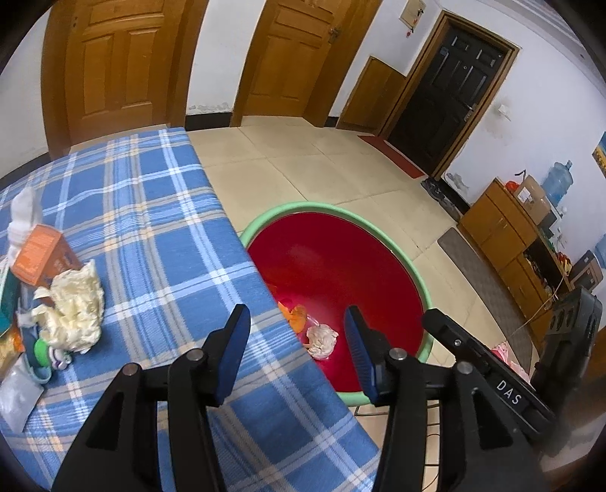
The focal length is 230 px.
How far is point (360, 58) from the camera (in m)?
1.507
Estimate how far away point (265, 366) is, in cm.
14.9
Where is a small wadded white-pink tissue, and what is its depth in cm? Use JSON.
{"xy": [322, 339], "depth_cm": 40.4}
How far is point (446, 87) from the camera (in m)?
1.698
